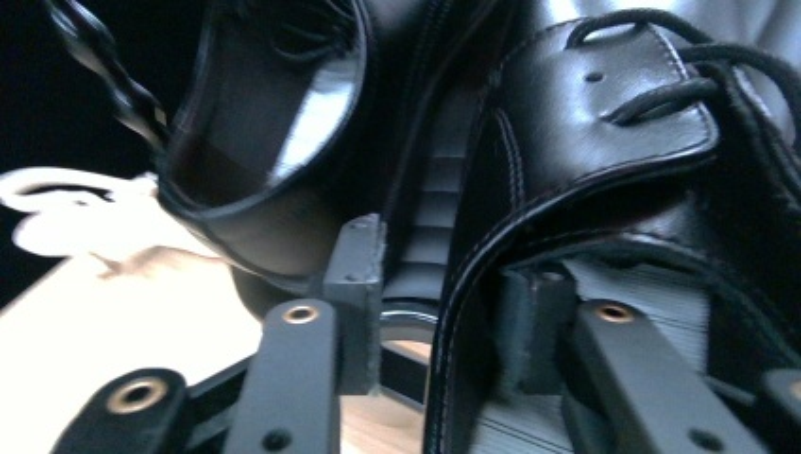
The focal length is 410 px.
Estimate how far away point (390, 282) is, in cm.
19.7
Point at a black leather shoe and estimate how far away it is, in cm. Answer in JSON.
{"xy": [322, 161], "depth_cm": 13.3}
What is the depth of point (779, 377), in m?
0.06
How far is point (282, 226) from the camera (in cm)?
13.8
